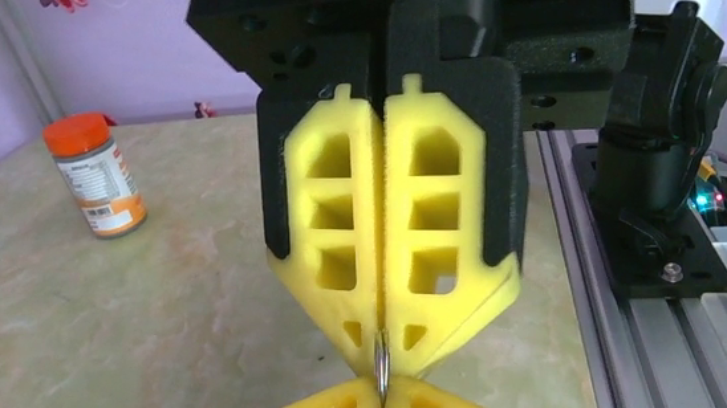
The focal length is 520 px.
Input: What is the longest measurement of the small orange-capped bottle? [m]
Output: 0.116
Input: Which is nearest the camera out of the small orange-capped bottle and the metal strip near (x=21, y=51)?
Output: small orange-capped bottle
